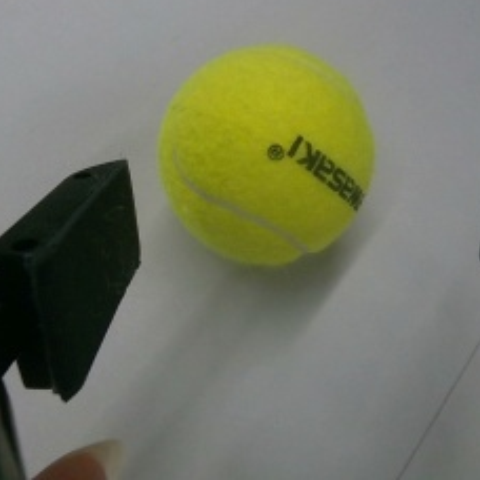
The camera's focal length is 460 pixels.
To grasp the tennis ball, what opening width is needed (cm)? 6.0 centimeters
